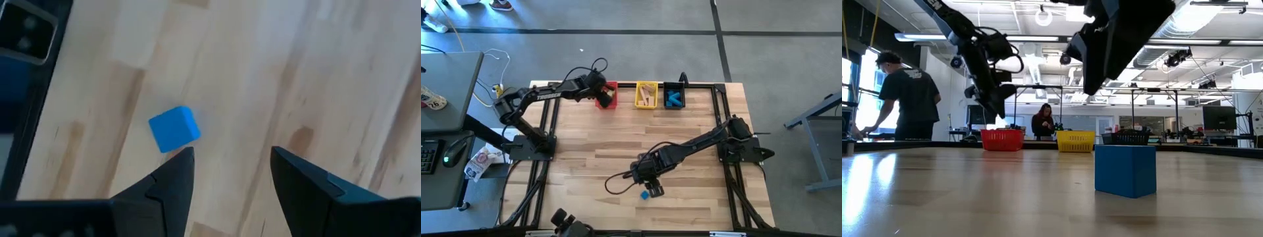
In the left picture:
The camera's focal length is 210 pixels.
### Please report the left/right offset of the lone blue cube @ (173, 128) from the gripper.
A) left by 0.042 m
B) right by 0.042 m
A)

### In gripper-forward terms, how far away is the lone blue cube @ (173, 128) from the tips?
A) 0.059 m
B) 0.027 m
A)

